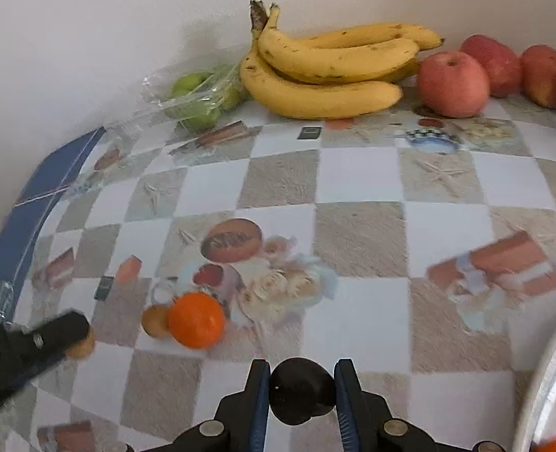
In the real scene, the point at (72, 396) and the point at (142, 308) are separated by 4.3in, point to point.
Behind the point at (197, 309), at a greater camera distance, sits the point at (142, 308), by 2.0in.
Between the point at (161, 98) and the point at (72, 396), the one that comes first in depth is the point at (72, 396).
